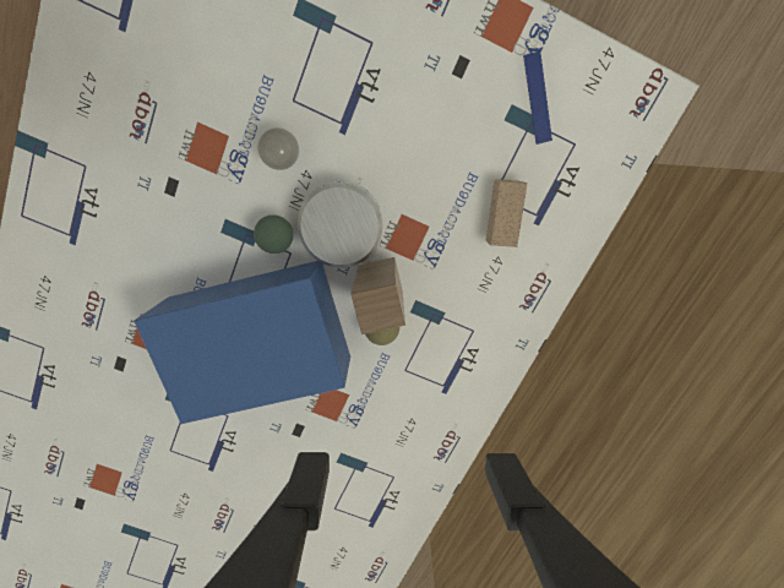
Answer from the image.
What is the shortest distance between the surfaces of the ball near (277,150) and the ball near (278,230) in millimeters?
45
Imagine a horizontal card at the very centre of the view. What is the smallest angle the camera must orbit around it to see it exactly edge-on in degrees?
72
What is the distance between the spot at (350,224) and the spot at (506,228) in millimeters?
157
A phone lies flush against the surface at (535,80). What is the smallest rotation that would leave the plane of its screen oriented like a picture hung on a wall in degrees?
90
